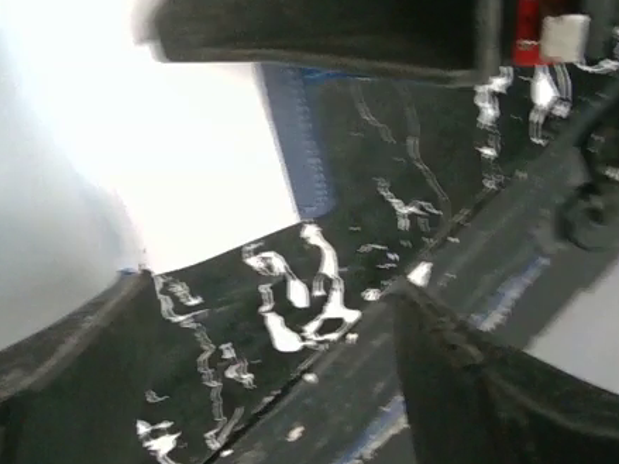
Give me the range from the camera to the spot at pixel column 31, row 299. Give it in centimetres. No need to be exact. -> 17 centimetres
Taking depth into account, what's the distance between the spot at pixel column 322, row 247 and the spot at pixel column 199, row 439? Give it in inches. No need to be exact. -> 3 inches
